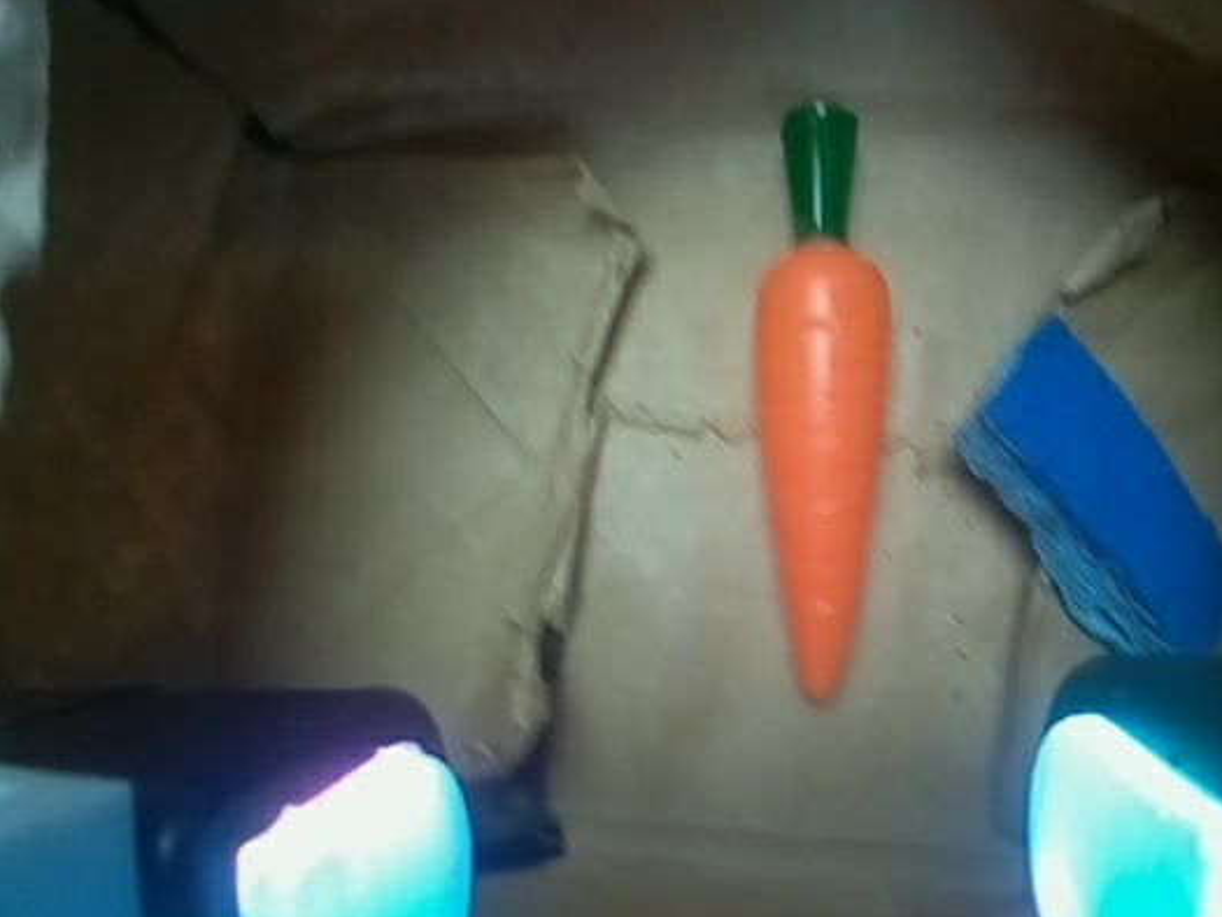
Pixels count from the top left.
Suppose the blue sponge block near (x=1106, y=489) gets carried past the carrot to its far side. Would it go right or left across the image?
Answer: Left.
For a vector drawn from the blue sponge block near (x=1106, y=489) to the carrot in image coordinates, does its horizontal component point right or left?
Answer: Left.
